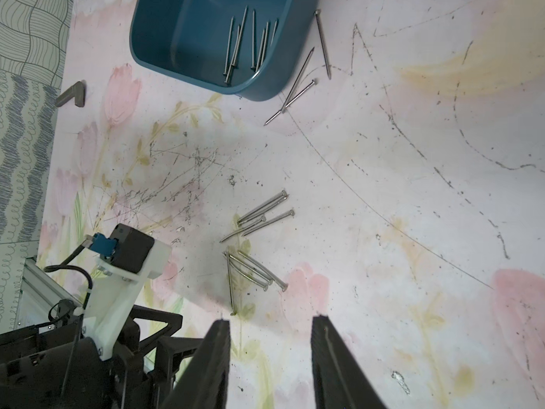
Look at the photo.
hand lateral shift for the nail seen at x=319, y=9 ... 5 centimetres right
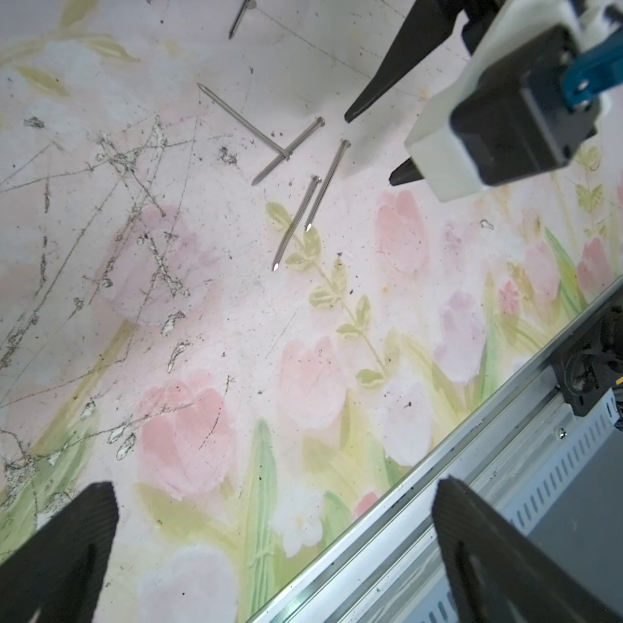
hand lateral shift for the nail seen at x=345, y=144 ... 5 centimetres right
